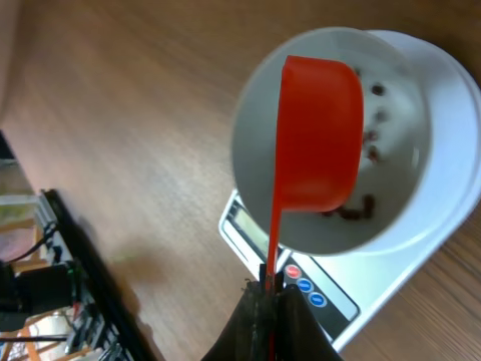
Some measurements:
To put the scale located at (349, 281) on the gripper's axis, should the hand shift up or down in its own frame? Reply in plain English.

To aim directly at the scale located at (349, 281), the end effector must shift, in its own frame, down.

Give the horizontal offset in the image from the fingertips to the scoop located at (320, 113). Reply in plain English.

For the fingers to line up with the scoop located at (320, 113), the hand should shift 0.013 m to the right.

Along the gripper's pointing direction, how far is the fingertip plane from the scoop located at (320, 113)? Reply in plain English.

Only counting the approach direction, the scoop located at (320, 113) is forward of the fingertip plane by 0.027 m.

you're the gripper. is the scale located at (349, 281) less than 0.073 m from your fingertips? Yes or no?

No

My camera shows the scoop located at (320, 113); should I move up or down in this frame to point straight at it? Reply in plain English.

To be aimed dead at the scoop located at (320, 113), I should move in my camera view up.

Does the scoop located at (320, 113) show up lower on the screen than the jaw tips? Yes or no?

No.

